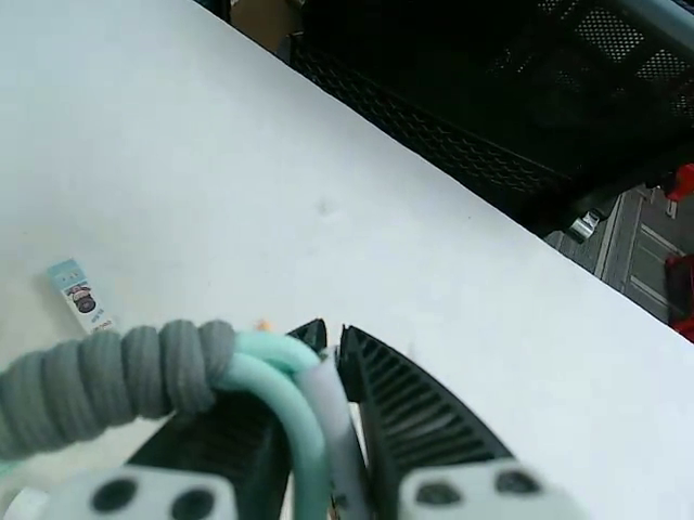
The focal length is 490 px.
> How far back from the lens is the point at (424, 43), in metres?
about 0.507 m
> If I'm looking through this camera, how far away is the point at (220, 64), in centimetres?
about 41.4 cm
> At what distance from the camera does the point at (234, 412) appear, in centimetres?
about 9.9 cm
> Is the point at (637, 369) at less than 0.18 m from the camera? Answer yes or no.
no
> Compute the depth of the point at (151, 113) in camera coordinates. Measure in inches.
about 14.6 in
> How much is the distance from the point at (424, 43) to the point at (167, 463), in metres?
about 0.506 m
